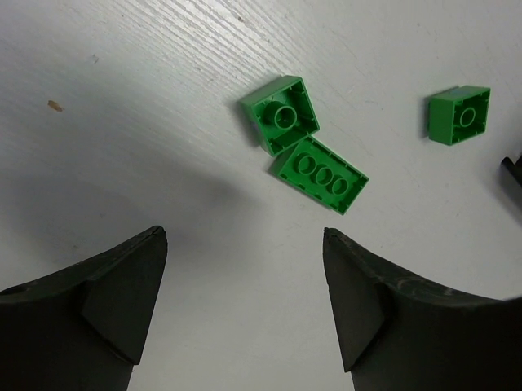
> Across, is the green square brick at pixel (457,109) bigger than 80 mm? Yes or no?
no
